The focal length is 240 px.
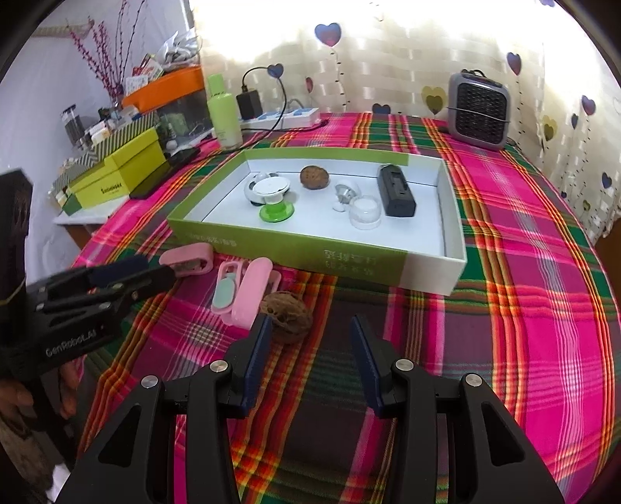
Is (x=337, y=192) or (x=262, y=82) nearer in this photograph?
(x=337, y=192)

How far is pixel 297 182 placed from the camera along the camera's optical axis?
10.27 inches

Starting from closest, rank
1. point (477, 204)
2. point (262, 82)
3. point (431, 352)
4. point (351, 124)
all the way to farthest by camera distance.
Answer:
1. point (431, 352)
2. point (477, 204)
3. point (351, 124)
4. point (262, 82)

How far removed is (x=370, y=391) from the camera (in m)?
0.074

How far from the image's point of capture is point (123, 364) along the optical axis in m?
0.134

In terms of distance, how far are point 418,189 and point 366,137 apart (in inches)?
6.85

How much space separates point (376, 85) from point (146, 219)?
0.540m

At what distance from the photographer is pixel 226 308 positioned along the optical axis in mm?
138

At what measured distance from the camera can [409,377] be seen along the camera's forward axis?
2.70 inches

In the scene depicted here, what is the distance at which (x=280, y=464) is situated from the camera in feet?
0.291

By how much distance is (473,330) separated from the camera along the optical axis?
0.120 meters

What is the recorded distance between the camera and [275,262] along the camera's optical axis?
17.7 centimetres

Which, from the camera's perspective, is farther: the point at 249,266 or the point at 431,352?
the point at 249,266

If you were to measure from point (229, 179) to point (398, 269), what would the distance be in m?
0.220

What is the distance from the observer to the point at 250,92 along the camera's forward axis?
411 millimetres

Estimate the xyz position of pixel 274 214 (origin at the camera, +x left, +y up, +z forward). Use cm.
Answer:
(3.1, 4.2, 21.5)

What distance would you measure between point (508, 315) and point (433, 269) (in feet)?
0.238

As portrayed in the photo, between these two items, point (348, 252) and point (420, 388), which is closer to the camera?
point (420, 388)

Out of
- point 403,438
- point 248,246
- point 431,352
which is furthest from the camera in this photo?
point 248,246

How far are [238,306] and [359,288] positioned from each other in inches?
3.10

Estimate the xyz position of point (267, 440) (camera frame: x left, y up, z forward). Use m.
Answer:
(0.022, -0.095, 0.099)

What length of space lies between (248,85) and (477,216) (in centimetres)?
63.4

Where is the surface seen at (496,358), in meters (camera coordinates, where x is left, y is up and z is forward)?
(-0.115, -0.061, 0.103)
